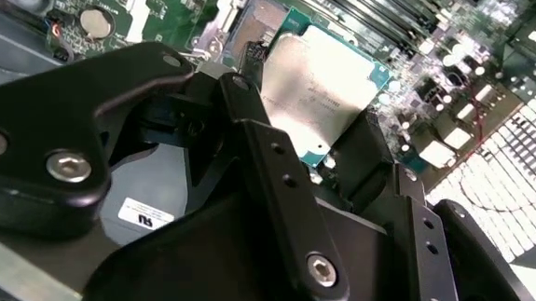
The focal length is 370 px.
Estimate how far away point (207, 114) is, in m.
0.110
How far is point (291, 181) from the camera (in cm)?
8.6
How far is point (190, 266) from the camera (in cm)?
6.4
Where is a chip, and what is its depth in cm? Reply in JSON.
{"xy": [317, 88], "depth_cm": 14.7}
